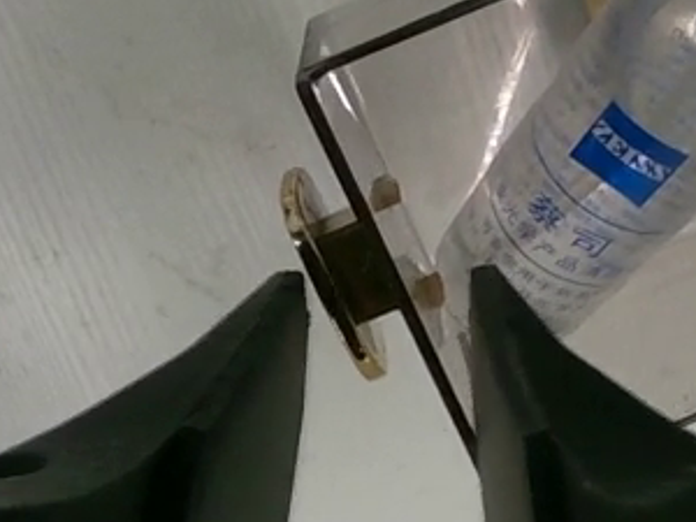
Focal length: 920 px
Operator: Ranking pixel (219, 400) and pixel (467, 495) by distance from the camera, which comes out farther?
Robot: Pixel (467, 495)
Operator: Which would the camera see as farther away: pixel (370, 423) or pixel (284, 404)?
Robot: Pixel (370, 423)
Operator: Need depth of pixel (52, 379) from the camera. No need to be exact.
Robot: 29 cm
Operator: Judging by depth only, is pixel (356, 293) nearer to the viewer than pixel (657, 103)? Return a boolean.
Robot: False
